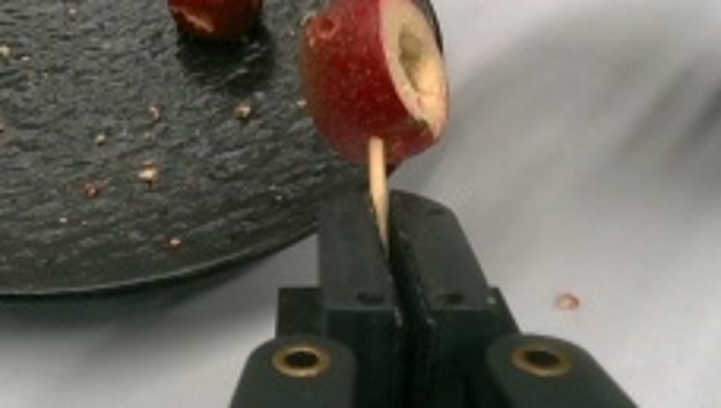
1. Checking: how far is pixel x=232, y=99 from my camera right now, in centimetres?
About 20.8 cm.
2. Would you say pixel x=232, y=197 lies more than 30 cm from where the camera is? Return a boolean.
False
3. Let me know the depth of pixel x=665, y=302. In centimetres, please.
About 18.8 cm.
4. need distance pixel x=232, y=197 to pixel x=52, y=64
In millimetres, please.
About 85 mm.
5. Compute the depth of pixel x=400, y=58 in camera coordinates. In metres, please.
About 0.107 m.
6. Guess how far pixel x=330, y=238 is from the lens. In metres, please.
About 0.094 m.
